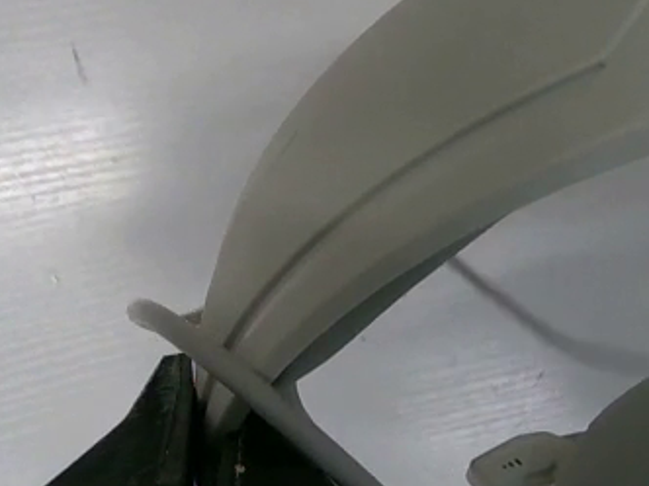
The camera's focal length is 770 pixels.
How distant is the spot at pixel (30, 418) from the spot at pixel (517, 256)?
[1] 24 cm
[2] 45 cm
[1]
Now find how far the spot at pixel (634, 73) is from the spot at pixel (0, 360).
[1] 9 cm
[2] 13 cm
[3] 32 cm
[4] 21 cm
[3]
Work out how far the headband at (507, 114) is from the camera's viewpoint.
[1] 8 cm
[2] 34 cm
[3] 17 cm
[1]
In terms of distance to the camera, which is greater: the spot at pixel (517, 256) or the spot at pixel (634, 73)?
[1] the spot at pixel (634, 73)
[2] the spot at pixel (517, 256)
[2]
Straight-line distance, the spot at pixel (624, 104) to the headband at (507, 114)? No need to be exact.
1 cm
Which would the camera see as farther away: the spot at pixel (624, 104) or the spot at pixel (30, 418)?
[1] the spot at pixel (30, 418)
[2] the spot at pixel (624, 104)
[1]
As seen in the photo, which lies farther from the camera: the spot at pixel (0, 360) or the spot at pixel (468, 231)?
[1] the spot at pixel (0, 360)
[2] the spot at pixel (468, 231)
[1]
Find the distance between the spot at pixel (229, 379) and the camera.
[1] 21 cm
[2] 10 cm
[2]
